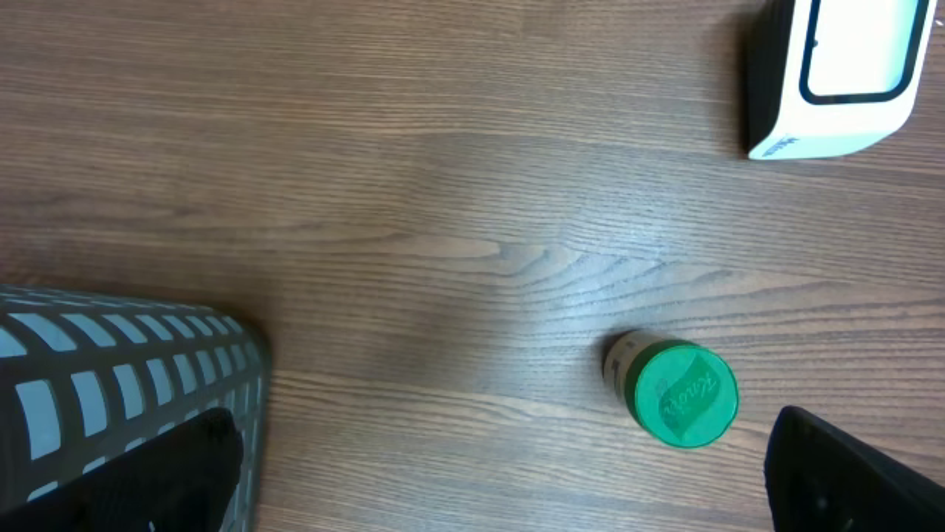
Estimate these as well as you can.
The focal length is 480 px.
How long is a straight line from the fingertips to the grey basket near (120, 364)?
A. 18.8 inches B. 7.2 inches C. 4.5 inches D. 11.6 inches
B
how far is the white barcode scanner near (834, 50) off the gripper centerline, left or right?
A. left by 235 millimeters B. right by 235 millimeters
B
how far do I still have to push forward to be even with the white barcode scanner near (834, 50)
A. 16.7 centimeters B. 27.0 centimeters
B
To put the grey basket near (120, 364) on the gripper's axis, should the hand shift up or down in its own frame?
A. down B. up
A
